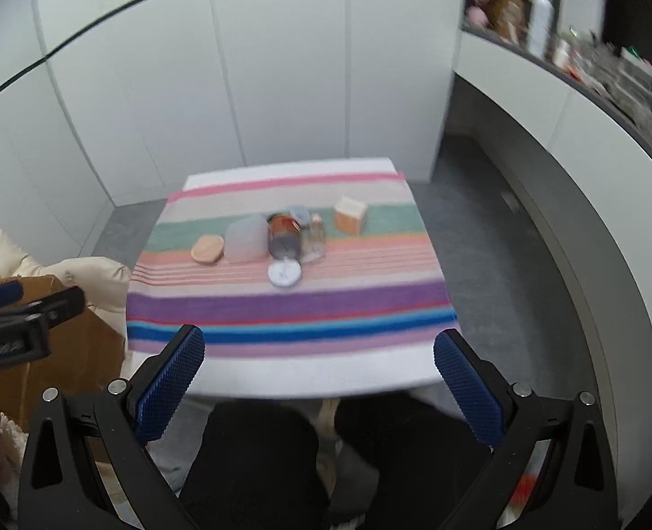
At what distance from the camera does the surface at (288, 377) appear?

37.2 cm

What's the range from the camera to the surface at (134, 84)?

74.3 cm

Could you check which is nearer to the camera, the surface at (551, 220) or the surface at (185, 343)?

the surface at (185, 343)

